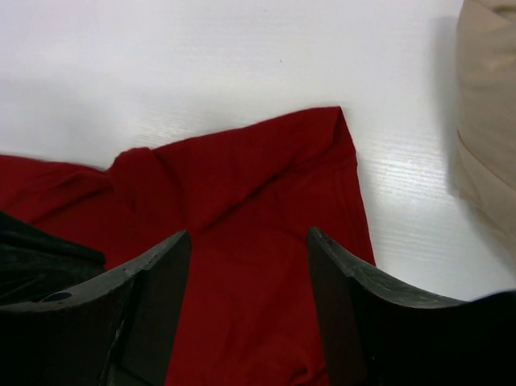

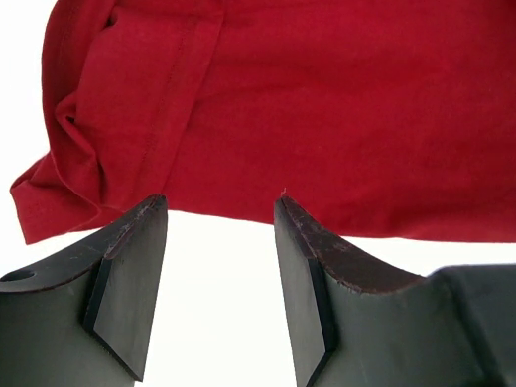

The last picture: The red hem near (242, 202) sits 14.7 cm from the gripper's fingertips.
